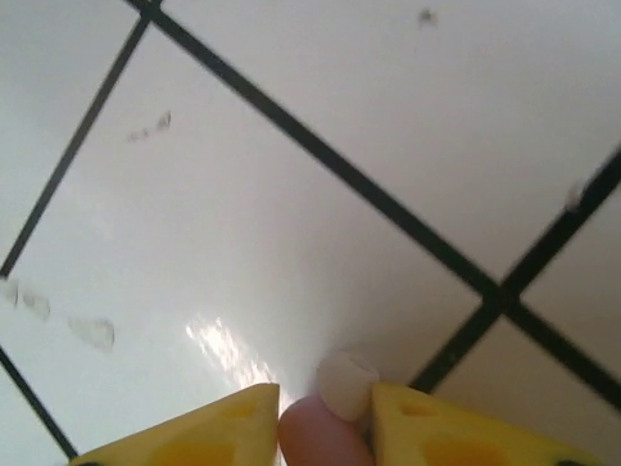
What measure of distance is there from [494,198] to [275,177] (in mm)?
43

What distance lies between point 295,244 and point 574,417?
57 mm

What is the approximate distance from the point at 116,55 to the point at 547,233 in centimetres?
10.4

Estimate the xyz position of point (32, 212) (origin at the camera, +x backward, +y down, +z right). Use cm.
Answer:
(-13.5, -0.5, -7.4)

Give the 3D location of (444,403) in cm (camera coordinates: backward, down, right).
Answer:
(-8.0, 2.7, 2.1)

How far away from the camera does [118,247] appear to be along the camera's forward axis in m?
0.122

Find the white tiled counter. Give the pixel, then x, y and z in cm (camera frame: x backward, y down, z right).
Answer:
(294, 167), at (-10.2, -1.3, -0.3)

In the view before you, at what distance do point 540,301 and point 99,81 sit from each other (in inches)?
4.35

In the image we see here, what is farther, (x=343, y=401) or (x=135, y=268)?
(x=135, y=268)

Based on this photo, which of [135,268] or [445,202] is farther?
[135,268]

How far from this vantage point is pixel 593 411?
0.080m

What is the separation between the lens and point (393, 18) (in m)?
0.093

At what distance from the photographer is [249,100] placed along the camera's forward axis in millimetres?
107

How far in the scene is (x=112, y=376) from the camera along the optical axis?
12.3 centimetres

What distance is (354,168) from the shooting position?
9.7cm

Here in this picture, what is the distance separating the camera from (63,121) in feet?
0.426

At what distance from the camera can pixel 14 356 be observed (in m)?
0.138

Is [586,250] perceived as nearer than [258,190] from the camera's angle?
Yes
